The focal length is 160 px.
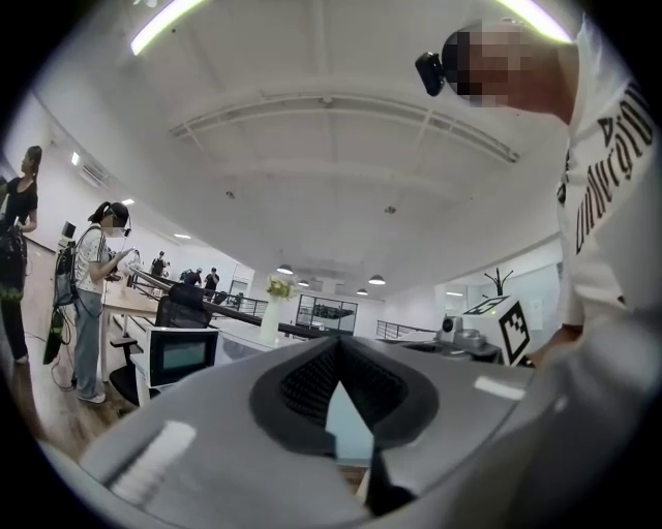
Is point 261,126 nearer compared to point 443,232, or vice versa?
point 261,126

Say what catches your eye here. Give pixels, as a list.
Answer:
- open door (182, 355)

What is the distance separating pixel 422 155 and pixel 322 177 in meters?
1.844

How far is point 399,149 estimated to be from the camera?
2.034 m

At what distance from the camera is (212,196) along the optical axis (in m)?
2.761

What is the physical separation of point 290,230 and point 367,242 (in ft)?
7.738

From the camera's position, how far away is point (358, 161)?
241.0 centimetres

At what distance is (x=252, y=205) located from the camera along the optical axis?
3.704 m

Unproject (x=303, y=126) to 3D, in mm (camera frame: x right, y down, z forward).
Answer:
(-463, -2108, 1912)

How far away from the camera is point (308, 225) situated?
4.272 meters

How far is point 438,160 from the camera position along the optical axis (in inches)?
79.04

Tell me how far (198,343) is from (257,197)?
3.784 m

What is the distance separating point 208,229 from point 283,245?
2570 millimetres

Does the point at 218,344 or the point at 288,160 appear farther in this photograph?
the point at 288,160

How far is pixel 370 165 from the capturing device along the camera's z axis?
2.438 metres

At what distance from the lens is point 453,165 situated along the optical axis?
6.541 feet

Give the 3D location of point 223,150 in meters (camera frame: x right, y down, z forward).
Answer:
(-2.126, -2.208, 2.255)

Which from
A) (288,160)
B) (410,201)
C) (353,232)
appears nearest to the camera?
(288,160)
